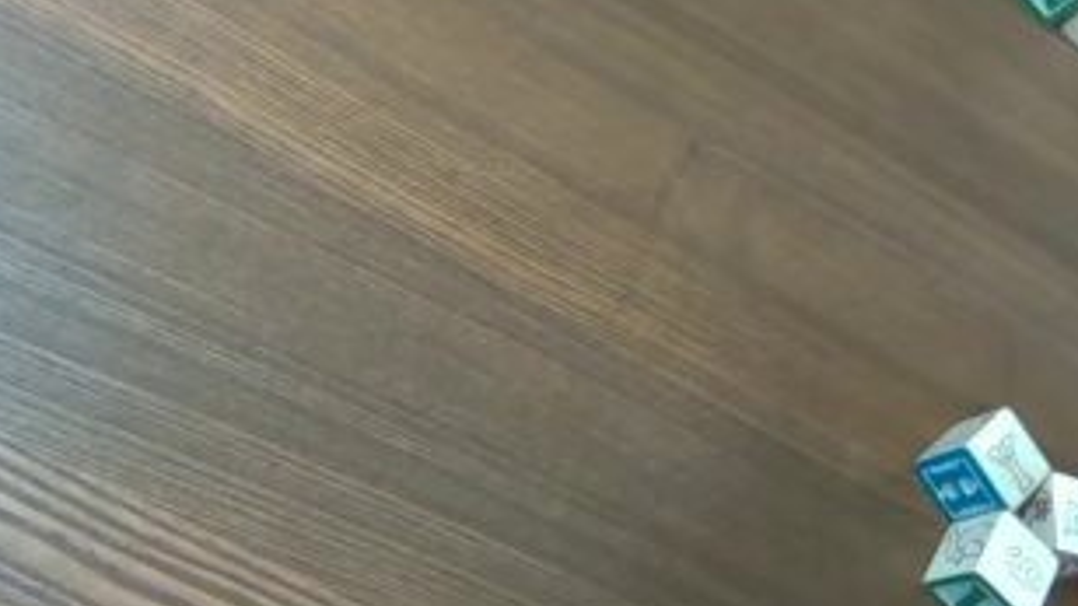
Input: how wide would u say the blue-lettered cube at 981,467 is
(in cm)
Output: 4.0 centimeters
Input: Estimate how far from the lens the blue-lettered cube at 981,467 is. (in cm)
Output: 40.4 centimeters
